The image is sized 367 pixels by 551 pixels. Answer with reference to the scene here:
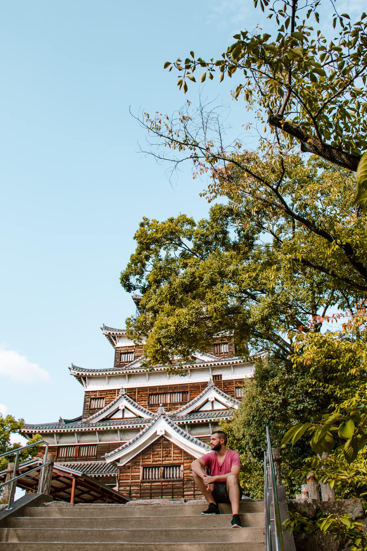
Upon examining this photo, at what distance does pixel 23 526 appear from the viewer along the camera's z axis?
5066 millimetres

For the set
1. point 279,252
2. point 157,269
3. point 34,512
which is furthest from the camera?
point 157,269

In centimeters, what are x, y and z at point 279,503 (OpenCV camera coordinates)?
(114, 272, 472)

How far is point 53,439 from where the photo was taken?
79.4ft

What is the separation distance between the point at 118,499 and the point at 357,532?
1420 cm

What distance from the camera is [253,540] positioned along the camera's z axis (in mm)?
4059

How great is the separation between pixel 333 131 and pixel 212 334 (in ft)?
25.6

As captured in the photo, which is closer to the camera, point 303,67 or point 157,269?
point 303,67

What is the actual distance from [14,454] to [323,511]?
15.3 m

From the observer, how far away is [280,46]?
4.41 m

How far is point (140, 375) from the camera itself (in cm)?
2659

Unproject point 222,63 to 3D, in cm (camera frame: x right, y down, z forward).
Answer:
(45, -246, 457)

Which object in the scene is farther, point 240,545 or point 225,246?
point 225,246

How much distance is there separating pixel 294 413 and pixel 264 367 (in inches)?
88.6

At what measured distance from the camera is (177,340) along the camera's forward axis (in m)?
11.4

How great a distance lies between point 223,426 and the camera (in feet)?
47.9

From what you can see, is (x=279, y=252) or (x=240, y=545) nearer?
(x=240, y=545)

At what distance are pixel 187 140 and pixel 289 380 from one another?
23.3 ft

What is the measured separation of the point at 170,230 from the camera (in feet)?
44.9

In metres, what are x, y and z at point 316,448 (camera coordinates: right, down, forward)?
(0.69, 0.89, 2.04)

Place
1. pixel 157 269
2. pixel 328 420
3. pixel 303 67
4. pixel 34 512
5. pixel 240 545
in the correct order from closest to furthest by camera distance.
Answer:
pixel 328 420 → pixel 240 545 → pixel 303 67 → pixel 34 512 → pixel 157 269

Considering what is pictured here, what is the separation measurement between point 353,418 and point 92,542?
11.5ft

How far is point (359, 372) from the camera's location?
334 inches
